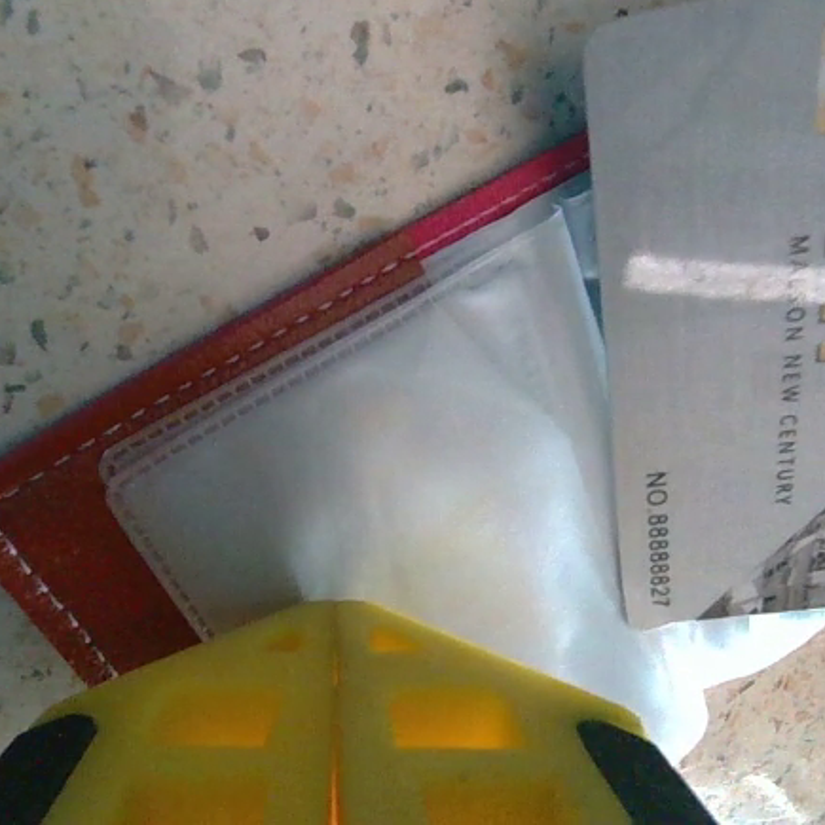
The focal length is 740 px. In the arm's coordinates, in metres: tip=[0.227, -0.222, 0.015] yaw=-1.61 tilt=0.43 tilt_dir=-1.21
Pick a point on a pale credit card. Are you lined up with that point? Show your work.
Pale credit card: pixel (761, 118)
Spot straight below the gripper: (312, 606)
Offset right in the picture ≈ 0.044 m
Offset up in the picture ≈ 0.062 m
Picture right, in the arm's axes = (cos(yaw), sin(yaw)) = (cos(-1.61), sin(-1.61)) = (-0.039, -0.999)
Picture up, in the arm's axes = (-sin(yaw), cos(yaw)) = (0.999, -0.039)
Move = offset right × picture right + offset up × picture up = 0.044 × (-0.039, -0.999) + 0.062 × (0.999, -0.039) = (0.060, -0.046) m
Goal = tip + move = (0.227, -0.222) + (0.060, -0.046) = (0.287, -0.268) m
Distance to move = √(0.060² + (-0.046)²) = 0.076 m
Lined up (within 0.02 m)? 0.076 ≥ 0.02, so no
